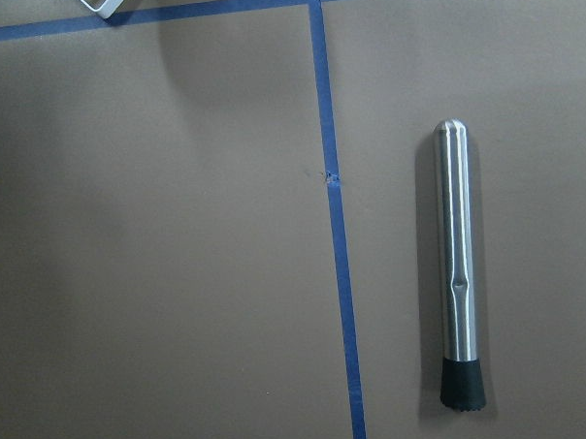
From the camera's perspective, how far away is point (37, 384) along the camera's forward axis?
1.148ft

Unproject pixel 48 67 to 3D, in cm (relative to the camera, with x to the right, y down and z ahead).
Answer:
(-18.0, -11.3, 33.5)

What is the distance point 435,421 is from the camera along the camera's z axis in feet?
1.139

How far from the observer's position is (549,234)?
33.7 cm

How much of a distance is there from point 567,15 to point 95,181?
0.370m

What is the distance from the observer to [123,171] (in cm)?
33.9

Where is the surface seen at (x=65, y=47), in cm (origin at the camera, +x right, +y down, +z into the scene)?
(-16.8, -12.7, 33.4)

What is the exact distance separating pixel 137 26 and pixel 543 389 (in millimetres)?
412

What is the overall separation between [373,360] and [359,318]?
0.034m

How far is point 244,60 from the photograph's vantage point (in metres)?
0.333

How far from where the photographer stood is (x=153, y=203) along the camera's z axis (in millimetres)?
340

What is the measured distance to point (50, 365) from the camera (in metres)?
0.349

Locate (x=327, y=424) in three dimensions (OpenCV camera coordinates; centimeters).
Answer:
(2.7, 15.9, 34.9)

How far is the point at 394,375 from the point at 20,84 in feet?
1.168

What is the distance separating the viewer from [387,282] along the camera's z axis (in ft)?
1.120

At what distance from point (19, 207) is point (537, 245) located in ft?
1.283

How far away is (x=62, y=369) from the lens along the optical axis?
34.9 centimetres

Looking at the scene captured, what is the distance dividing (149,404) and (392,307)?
7.92 inches
